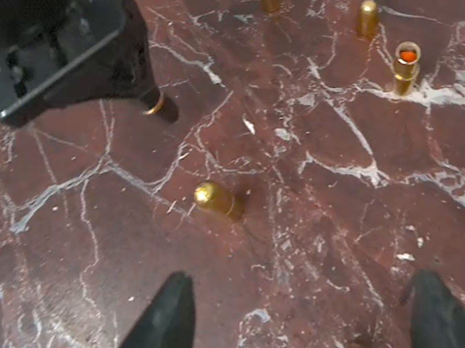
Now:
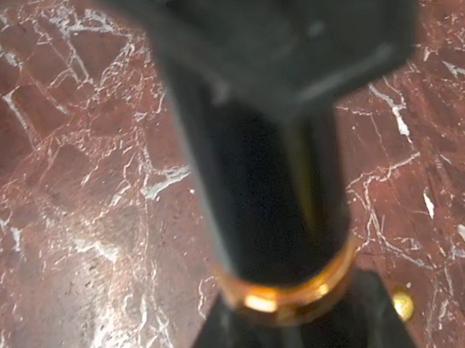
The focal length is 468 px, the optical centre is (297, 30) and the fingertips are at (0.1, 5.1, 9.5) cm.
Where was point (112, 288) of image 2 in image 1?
[5, 318]
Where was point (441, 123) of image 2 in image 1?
[244, 61]
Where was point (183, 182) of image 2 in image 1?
[46, 204]
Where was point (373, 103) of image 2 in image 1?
[187, 70]
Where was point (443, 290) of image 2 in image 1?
[275, 182]
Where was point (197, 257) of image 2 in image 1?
[73, 257]
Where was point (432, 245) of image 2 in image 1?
[259, 153]
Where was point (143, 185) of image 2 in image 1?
[11, 224]
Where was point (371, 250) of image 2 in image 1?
[213, 179]
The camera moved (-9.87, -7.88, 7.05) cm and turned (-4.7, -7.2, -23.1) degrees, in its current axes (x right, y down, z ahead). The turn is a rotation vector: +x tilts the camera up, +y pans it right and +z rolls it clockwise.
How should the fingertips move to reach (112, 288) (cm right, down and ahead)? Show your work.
In image 1: (5, 318)
Lens distortion: small
With the camera's turn undone = (5, 318) rotated by (4.7, 7.2, 23.1) degrees = (17, 140)
Disparity in y = 140 − 288 = -148 px
Pixels from centre = 140 − 30 = 110 px
Depth = (focal length × move down − pixels from centre × move ahead) / disparity = (468 × (-7.88) − 110 × 7.05) / (-148) = (-3687.84 − 775.5) / (-148) = -4463.34 / (-148) = 30.2 cm
Right of the camera ≈ -12.0 cm
Down from the camera ≈ 15.6 cm
Offset = (right, down, depth) − fingertips = (-12.0, 15.6, 30.2) − (0.1, 5.1, 9.5) = (-12.1, 10.5, 20.7) cm
If I closed now, would that point be between the fingertips? no
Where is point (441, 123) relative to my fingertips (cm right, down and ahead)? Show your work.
In image 1: (244, 61)
Lens distortion: small
With the camera's turn undone = (244, 61) rotated by (4.7, 7.2, 23.1) degrees = (301, 12)
Disparity in x = 301 − 441 = -140 px
Pixels from centre = 301 − 297 = 4 px
Depth = (focal length × move right − pixels from centre × move ahead) / disparity = (468 × (-9.87) − 4 × 7.05) / (-140) = (-4619.16 − 28.2) / (-140) = -4647.36 / (-140) = 33.2 cm
Right of the camera ≈ 10.2 cm
Down from the camera ≈ 6.2 cm
Offset = (right, down, depth) − fingertips = (10.2, 6.2, 33.2) − (0.1, 5.1, 9.5) = (10.1, 1.1, 23.7) cm
If I closed now, would that point be between the fingertips? no
